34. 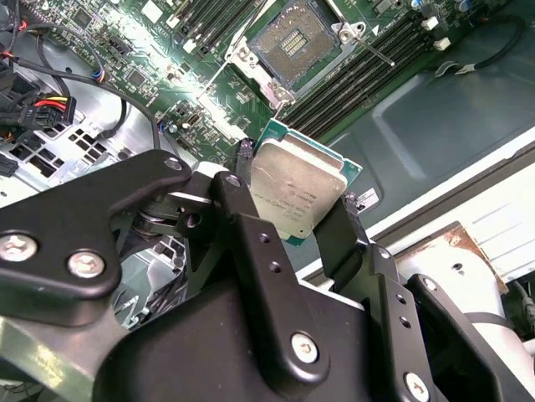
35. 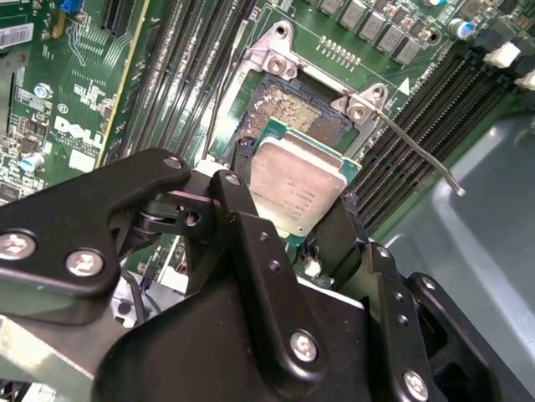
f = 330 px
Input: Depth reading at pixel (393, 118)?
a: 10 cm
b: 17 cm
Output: b
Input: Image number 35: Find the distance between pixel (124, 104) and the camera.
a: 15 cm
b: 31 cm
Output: a
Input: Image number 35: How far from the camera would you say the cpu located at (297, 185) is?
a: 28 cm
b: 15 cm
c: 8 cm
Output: b
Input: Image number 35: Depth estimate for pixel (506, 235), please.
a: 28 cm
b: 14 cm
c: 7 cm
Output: b
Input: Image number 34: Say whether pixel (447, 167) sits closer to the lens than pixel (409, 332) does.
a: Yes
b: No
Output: b
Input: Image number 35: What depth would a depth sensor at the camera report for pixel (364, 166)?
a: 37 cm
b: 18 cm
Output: b
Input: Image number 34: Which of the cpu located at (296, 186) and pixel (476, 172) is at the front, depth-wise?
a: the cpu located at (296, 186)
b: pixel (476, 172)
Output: a
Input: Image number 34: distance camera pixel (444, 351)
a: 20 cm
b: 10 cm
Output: b
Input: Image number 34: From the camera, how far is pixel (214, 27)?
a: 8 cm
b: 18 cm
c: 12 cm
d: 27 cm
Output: d
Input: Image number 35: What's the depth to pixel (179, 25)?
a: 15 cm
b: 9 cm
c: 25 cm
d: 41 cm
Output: a
